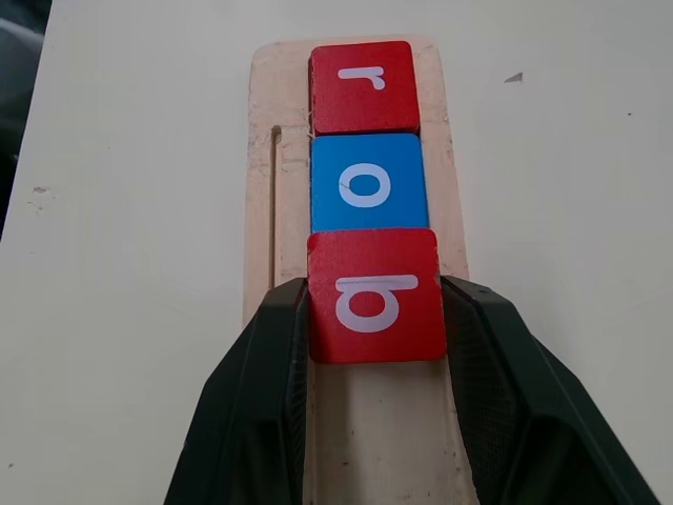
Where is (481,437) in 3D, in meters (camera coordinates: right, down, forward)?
(0.027, 0.033, 0.073)

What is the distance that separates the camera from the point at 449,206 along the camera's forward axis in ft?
0.384

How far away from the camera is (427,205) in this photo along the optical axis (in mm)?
116

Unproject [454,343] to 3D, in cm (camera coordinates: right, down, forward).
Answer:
(2.5, 1.9, 8.5)

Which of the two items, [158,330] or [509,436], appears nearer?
[509,436]

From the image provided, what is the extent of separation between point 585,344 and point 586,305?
1.1 cm

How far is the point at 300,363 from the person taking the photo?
0.238 feet

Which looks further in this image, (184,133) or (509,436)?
(184,133)

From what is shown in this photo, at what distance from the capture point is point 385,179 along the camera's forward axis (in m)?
0.114

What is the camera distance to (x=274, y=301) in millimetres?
81

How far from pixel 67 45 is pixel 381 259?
140 millimetres

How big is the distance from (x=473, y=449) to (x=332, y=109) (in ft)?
0.308

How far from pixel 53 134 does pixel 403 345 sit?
134mm

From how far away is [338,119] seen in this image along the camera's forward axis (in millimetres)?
120

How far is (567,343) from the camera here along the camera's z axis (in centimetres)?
11.3

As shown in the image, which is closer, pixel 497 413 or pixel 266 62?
pixel 497 413

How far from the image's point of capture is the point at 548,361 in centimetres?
6.6

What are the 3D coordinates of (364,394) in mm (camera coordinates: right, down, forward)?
(8, 35, 102)

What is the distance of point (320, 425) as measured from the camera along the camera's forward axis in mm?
100

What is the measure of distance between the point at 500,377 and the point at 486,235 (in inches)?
2.50

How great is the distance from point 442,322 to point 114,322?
92 mm
